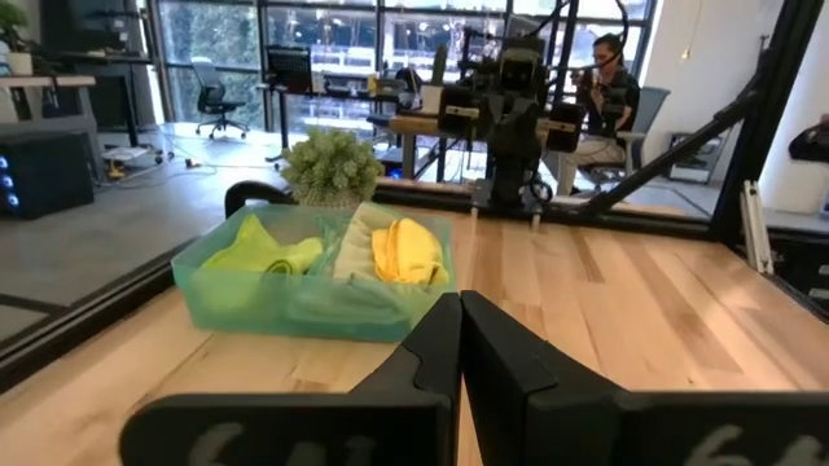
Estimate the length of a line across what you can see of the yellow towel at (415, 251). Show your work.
Actual span ≈ 7.1 cm
Edges: (373, 251), (441, 251)
Span in the image = 441 − 373 = 68 px
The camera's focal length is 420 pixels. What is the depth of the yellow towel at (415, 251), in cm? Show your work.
Depth = focal length × actual span ÷ span in the image = 420 × 7.1 ÷ 68 = 43.9 cm
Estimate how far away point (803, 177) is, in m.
3.33
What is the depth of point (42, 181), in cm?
268.2
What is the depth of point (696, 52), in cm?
360.2
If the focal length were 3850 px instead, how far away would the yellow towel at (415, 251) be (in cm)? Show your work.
Depth = focal length × actual span ÷ span in the image = 3850 × 7.1 ÷ 68 = 402.0 cm
